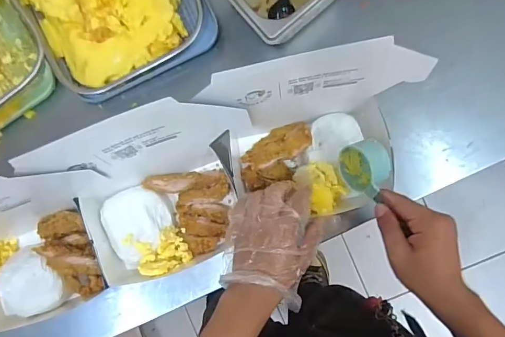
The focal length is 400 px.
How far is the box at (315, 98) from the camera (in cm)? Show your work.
Edges: (194, 100), (436, 59)
True size: about 27.9 cm
Size in pixels = sqrt((436 - 194)^2 + (100 - 59)^2) = 245 px
Depth = focal length * true size / size in pixels = 400 * 27.9 / 245 = 45.6 cm
